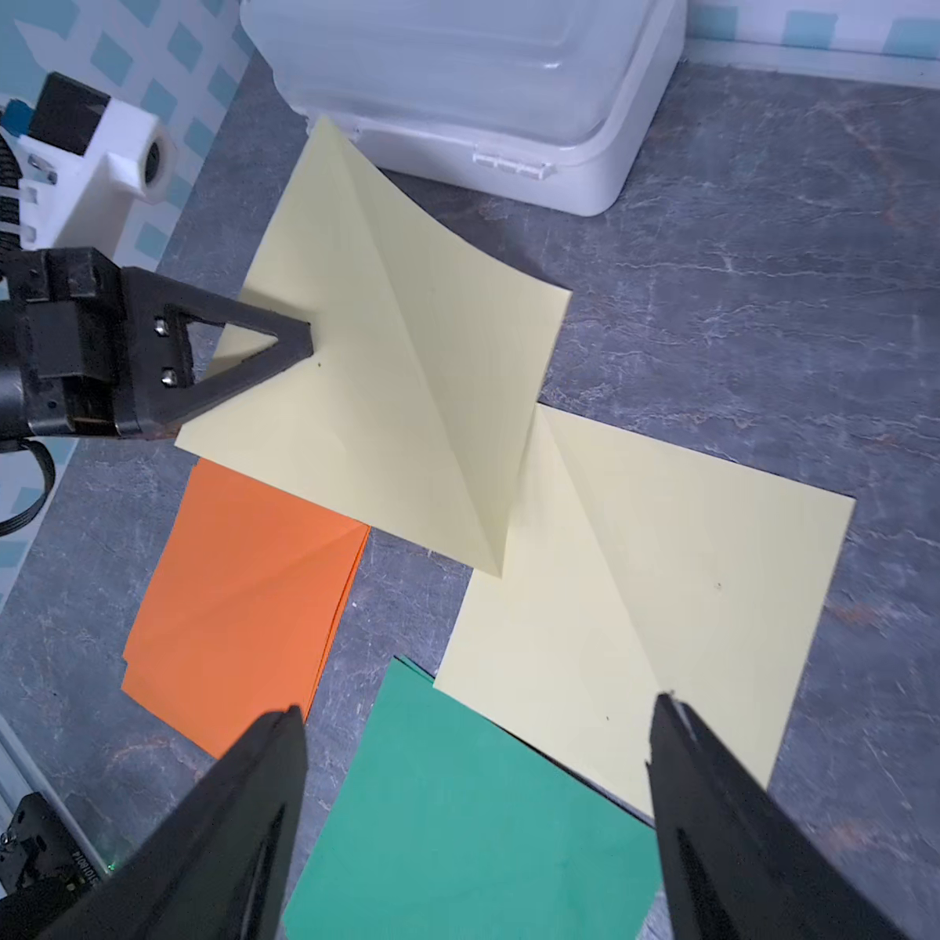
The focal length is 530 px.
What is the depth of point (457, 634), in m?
0.353
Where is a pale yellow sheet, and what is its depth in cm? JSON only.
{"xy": [387, 428], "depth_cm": 27.1}
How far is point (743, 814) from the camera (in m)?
0.063
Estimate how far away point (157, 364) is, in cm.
22.1
